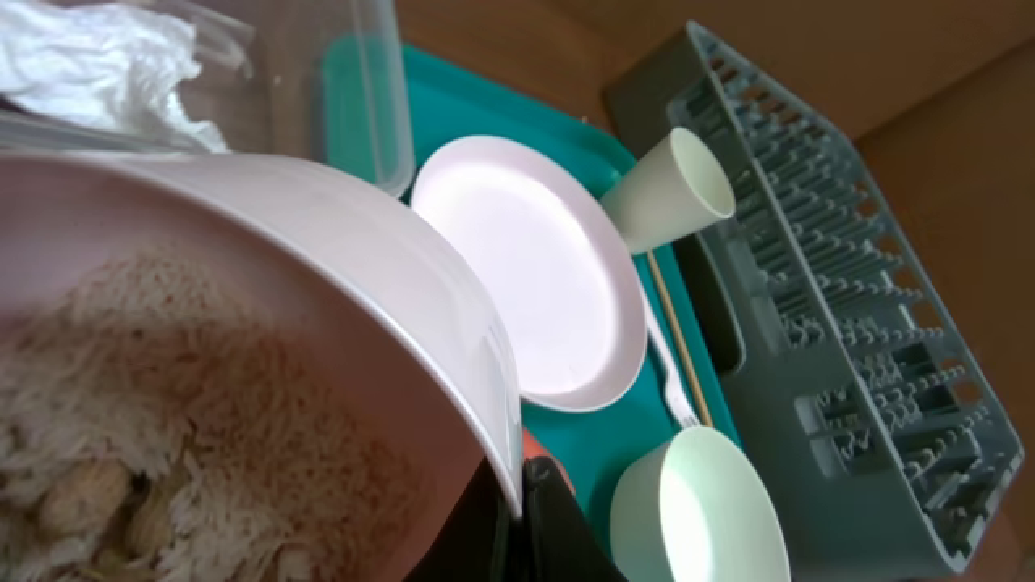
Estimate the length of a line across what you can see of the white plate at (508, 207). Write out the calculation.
Physical span ~ 18.6 cm
Edge pixels: (467, 138), (619, 397)
Span in pixels = sqrt((619 - 467)**2 + (397 - 138)**2) = 300 px
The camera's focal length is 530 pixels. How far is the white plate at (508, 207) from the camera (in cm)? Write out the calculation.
Distance from the camera = focal length * physical span / span in pixels = 530 * 18.6 / 300 = 32.9 cm
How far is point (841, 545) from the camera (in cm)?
37.3
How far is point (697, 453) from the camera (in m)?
0.329
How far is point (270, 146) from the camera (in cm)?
26.3
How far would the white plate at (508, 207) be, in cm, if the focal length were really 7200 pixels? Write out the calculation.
Distance from the camera = focal length * physical span / span in pixels = 7200 * 18.6 / 300 = 446.4 cm
